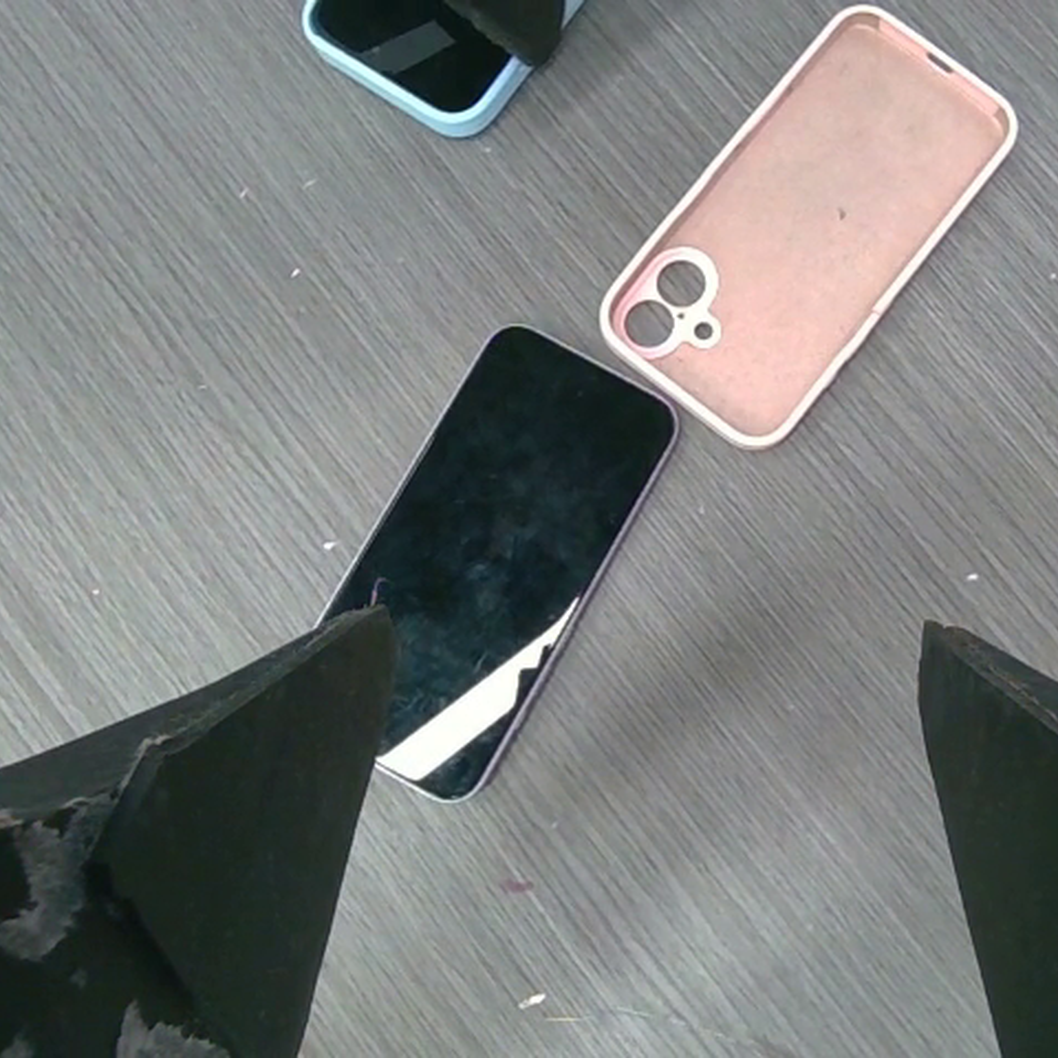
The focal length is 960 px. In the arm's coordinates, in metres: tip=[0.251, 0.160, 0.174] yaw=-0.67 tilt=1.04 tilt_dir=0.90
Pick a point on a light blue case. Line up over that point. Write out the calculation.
Light blue case: at (459, 126)
Going straight down, the gripper lands at: (654, 664)
Offset right in the picture ≈ -0.069 m
Offset up in the picture ≈ 0.180 m
Picture right, in the arm's axes = (cos(yaw), sin(yaw)) = (cos(-0.67), sin(-0.67)) = (0.784, -0.621)
Picture up, in the arm's axes = (-sin(yaw), cos(yaw)) = (0.621, 0.784)
Move = offset right × picture right + offset up × picture up = -0.069 × (0.784, -0.621) + 0.180 × (0.621, 0.784) = (0.058, 0.184) m
Target = tip + move = (0.251, 0.160) + (0.058, 0.184) = (0.309, 0.344) m
Length of the move = √(0.058² + 0.184²) = 0.193 m
Lined up before moving (within 0.02 m)? 0.193 ≥ 0.02, so no
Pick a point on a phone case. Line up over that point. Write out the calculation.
Phone case: at (840, 181)
Going straight down, the gripper lands at: (654, 664)
Offset right in the picture ≈ 0.062 m
Offset up in the picture ≈ 0.164 m
Picture right, in the arm's axes = (cos(yaw), sin(yaw)) = (cos(-0.67), sin(-0.67)) = (0.784, -0.621)
Picture up, in the arm's axes = (-sin(yaw), cos(yaw)) = (0.621, 0.784)
Move = offset right × picture right + offset up × picture up = 0.062 × (0.784, -0.621) + 0.164 × (0.621, 0.784) = (0.150, 0.090) m
Target = tip + move = (0.251, 0.160) + (0.150, 0.090) = (0.401, 0.250) m
Length of the move = √(0.150² + 0.090²) = 0.175 m
Lined up before moving (within 0.02 m)? 0.175 ≥ 0.02, so no
